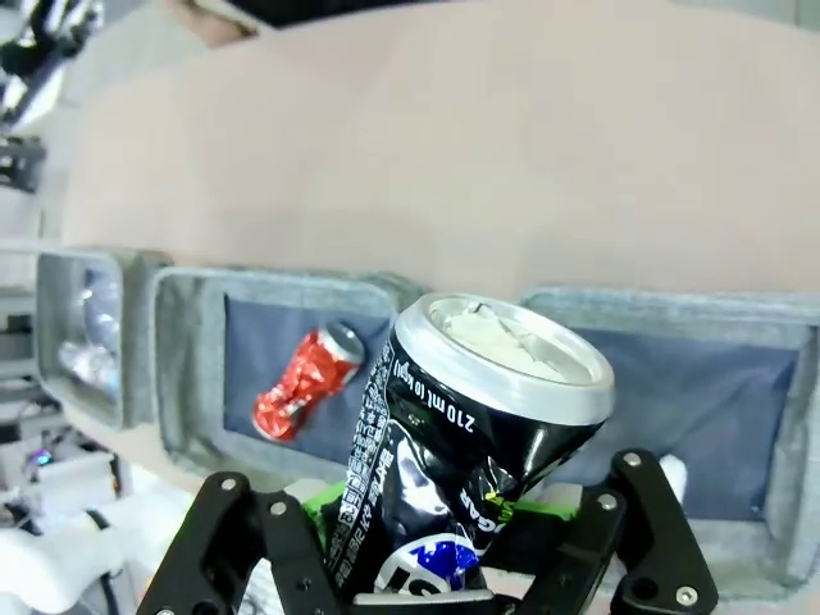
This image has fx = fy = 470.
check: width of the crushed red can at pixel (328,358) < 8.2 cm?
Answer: yes
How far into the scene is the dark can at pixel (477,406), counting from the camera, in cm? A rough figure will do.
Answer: 9 cm
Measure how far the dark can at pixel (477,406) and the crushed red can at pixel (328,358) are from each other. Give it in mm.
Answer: 330 mm
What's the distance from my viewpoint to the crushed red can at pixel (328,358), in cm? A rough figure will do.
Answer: 41 cm
